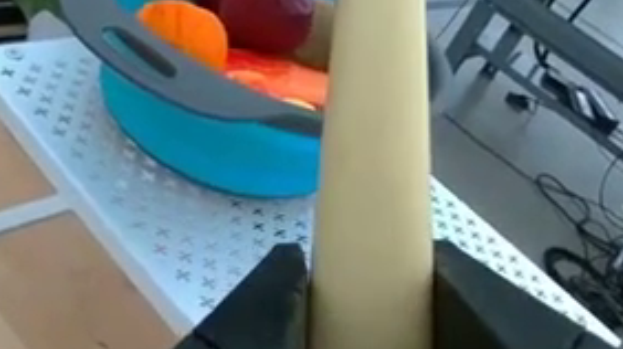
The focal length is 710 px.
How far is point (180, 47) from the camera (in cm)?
29.1
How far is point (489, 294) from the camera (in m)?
0.08
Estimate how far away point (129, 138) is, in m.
0.35
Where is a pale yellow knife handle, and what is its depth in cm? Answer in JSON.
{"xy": [372, 168], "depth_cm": 9.4}
